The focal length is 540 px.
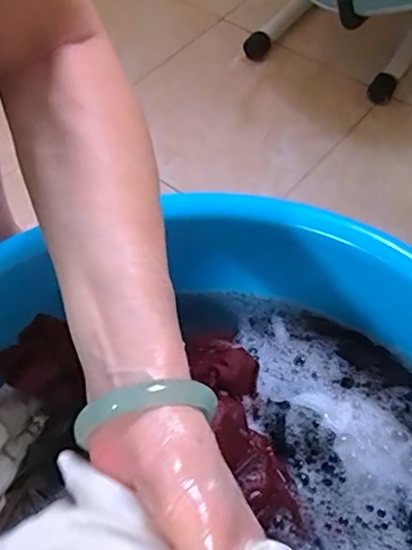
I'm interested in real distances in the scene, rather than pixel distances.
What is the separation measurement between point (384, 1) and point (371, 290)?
365 millimetres

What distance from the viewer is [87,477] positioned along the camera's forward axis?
0.845 feet

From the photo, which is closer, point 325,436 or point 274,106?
point 325,436

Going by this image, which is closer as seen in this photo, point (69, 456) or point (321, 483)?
point (69, 456)

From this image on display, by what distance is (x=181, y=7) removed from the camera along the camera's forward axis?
85.7 centimetres

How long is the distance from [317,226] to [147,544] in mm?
258

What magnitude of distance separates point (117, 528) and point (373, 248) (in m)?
0.26

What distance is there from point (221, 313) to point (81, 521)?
0.25 metres

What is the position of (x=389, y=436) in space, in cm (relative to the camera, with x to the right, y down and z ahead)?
(13.6, 11.9, 38.9)

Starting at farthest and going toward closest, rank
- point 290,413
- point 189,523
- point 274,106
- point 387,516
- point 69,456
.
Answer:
point 274,106 > point 290,413 > point 387,516 > point 69,456 > point 189,523

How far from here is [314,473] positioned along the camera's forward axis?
15.23 inches

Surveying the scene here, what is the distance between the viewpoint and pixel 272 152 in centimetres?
69.1

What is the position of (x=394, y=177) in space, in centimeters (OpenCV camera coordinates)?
(23.2, -11.9, 64.1)

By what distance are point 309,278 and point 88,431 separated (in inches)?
9.16

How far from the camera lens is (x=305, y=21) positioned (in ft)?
2.71

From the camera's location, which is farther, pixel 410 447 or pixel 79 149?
pixel 410 447

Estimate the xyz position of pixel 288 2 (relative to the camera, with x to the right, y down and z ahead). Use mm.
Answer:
(133, -431, 843)

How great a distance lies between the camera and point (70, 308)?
0.29m

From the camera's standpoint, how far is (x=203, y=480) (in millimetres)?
227

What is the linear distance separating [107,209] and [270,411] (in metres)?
0.21

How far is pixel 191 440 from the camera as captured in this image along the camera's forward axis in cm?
24.0

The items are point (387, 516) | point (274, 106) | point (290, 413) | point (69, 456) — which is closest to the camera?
point (69, 456)

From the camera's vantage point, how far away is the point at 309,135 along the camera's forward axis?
0.70m
